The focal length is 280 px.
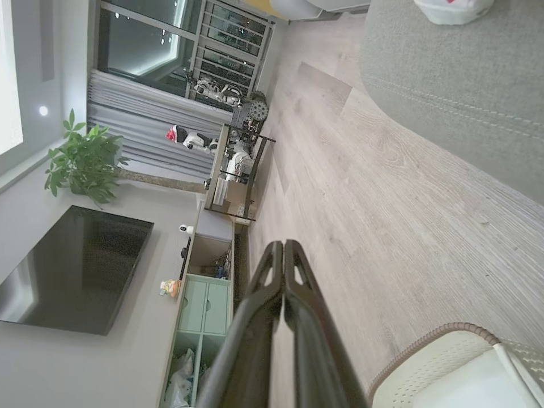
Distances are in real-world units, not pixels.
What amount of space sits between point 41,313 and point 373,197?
2.05 metres

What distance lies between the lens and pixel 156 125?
11.751ft

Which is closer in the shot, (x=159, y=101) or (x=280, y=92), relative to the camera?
(x=280, y=92)

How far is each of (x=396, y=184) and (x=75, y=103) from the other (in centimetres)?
398.9

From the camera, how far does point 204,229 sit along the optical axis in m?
2.38

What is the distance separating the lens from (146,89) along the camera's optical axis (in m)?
3.50

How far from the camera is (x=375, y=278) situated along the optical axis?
30.78 inches

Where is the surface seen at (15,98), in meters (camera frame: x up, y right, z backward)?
(1.045, -2.534, -2.795)

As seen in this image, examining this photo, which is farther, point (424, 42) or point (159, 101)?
point (159, 101)

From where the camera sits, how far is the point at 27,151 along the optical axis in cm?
306.0

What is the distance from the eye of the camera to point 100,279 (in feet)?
6.69

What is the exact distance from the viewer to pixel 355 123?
3.608 ft

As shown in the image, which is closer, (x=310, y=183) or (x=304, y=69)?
(x=310, y=183)

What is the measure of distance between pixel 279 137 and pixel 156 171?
180.0 cm

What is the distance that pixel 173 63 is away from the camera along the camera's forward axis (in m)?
3.59

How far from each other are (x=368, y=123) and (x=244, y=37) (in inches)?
121.17

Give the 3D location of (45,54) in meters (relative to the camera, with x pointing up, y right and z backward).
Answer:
(1.619, -2.446, -3.050)

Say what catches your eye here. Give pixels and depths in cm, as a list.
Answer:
- plant [84,161]: 283.5 cm
- shelf rack [236,164]: 312.6 cm
- TV [67,272]: 201.5 cm
- low cabinet [203,295]: 187.0 cm
